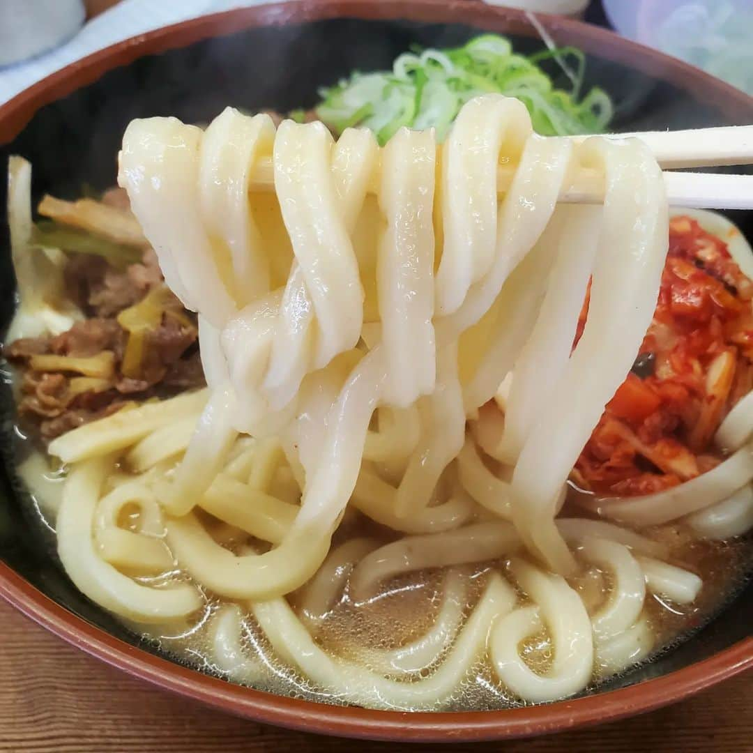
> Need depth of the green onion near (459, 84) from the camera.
approximately 317 millimeters
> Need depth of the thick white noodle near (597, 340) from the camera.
approximately 212 millimeters
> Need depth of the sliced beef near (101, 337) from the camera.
approximately 273 millimeters
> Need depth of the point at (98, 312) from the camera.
approximately 282 millimeters
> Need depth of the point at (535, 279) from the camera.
approximately 215 millimeters
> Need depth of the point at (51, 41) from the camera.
approximately 371 millimeters
